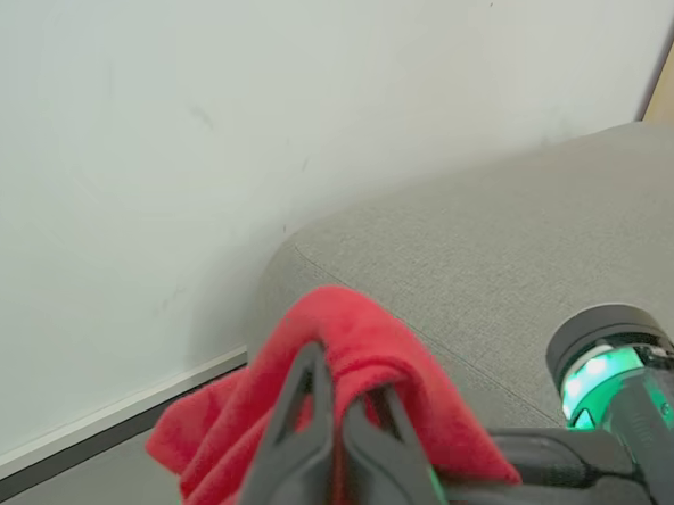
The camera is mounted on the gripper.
> Range to point 427,212 in cm? Leave out the unit.
71.0
> Give the depth of point 318,1 relative to the camera. I need it in cm. Leave out the unit.
71.0
> How far is point 108,365 from where the picture was taken in cm? Leave out the unit.
69.2
> In this picture, how far from the camera is point 197,123 in cm? Leave out the unit.
65.5
> Tell me the distance from the viewpoint to point 228,166. I need it in cm. Leave out the unit.
70.9
> How far are point 228,166 and point 108,365 from each other in cm? Leave out the unit.
29.6
> closer one? point 559,284 / point 496,474
point 496,474
